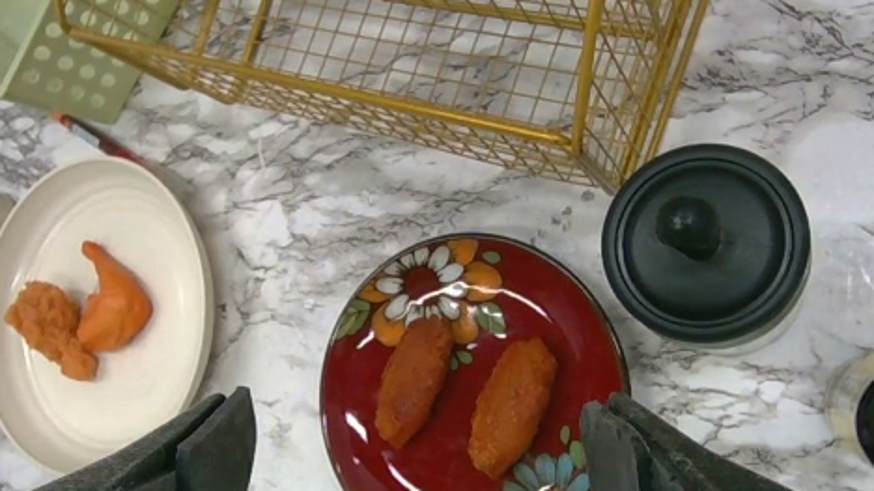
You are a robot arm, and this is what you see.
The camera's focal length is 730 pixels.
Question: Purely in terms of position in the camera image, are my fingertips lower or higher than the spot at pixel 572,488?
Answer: Higher.

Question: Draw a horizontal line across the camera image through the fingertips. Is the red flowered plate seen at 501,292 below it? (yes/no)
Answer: No.

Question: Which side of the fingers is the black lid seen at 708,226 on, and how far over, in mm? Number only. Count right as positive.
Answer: +74

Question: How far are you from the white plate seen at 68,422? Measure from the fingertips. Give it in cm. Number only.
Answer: 41.7

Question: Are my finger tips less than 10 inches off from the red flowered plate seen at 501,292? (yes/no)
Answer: Yes.

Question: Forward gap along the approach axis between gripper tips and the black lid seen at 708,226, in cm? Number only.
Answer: 5.8

